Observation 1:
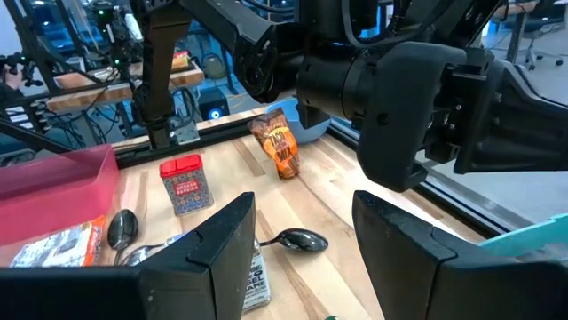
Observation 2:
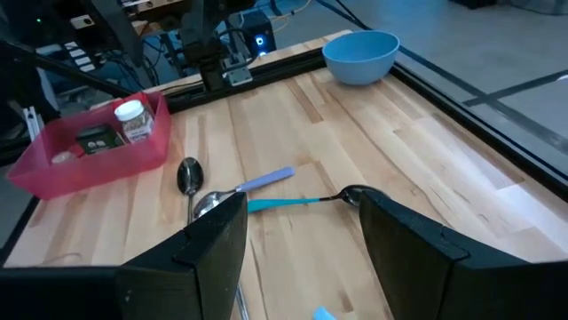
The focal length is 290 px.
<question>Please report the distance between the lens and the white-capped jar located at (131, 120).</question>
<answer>48 cm or so.</answer>
